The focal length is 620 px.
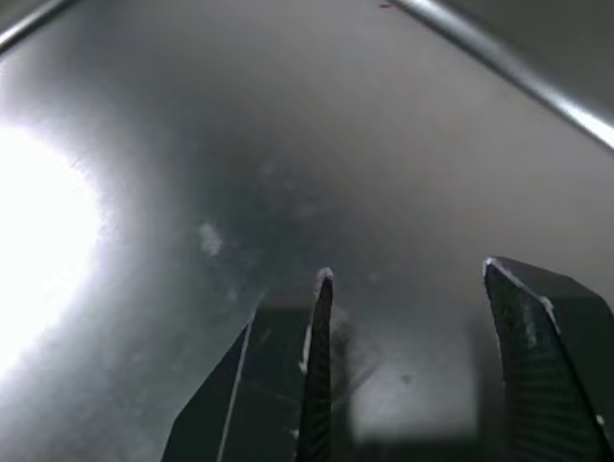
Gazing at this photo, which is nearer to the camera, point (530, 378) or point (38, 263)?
point (530, 378)

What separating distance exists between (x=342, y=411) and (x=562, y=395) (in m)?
0.059

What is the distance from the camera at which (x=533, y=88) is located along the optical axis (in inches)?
5.83

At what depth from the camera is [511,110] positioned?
0.147m

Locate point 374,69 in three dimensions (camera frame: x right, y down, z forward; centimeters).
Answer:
(1.7, -4.1, 15.8)

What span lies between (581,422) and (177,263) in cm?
9.5

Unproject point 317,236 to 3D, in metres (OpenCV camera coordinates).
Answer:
(0.002, 0.001, 0.136)

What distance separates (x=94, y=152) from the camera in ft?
0.506

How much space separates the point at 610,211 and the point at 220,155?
0.294 feet

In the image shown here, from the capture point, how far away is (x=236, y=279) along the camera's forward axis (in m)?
0.133

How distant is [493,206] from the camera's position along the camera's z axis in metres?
0.136

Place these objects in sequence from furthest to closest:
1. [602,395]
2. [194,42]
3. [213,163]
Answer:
[194,42] > [213,163] > [602,395]

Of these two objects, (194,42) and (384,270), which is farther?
(194,42)

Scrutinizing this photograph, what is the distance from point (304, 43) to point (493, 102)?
52mm

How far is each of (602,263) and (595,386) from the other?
0.074 metres

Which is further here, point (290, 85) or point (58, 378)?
point (290, 85)

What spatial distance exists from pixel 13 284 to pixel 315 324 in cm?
9.0

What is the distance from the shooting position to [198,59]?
6.52 inches

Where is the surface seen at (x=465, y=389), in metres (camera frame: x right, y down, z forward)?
(0.030, 0.030, 0.117)

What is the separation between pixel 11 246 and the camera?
0.144 meters

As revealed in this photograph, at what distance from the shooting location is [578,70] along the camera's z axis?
0.141m

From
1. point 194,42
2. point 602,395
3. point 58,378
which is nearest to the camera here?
point 602,395

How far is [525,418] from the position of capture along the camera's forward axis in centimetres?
7.7
